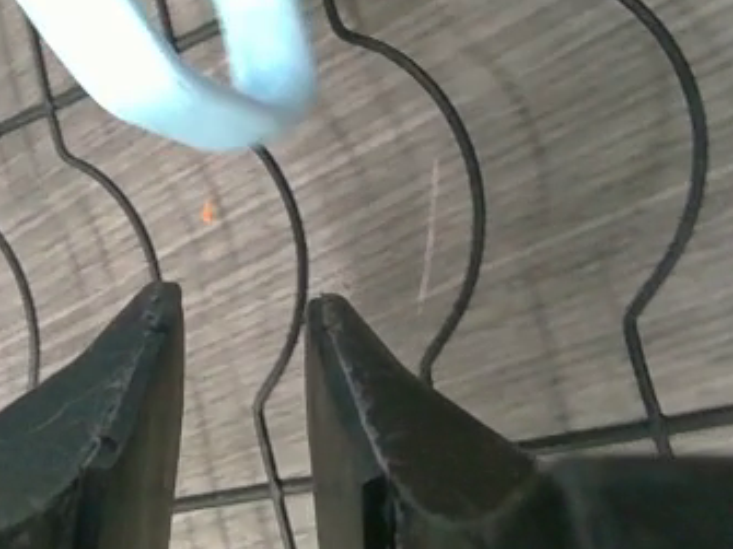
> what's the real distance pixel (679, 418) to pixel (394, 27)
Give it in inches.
around 3.5 inches
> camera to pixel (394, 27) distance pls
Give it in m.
around 0.187 metres
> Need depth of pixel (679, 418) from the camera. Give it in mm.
around 170 millimetres
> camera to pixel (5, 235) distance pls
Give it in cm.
around 23.5 centimetres
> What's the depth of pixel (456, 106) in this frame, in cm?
around 18.3 centimetres
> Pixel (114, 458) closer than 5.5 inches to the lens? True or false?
true
